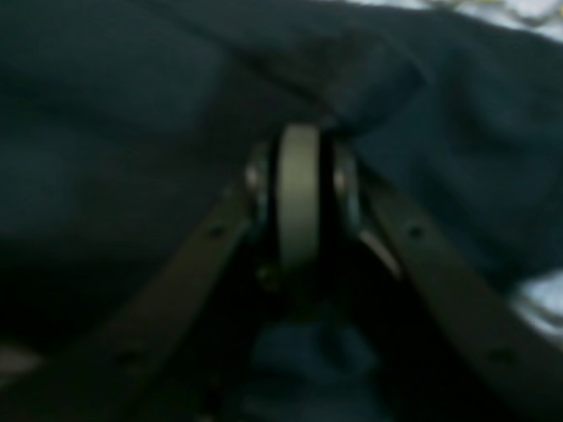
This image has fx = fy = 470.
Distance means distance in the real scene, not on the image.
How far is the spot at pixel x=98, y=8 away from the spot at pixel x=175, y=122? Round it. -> about 0.05 m
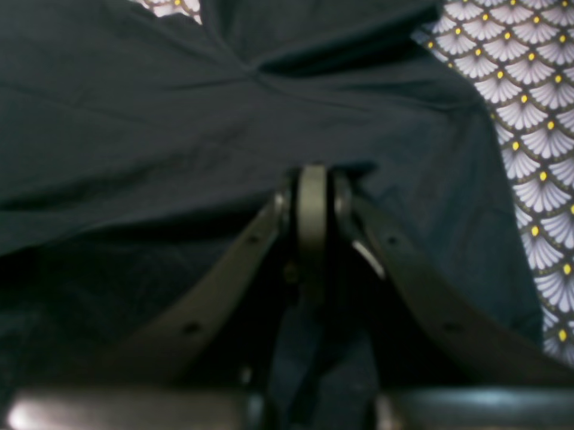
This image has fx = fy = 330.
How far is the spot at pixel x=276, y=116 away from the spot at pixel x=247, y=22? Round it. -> about 0.10 m
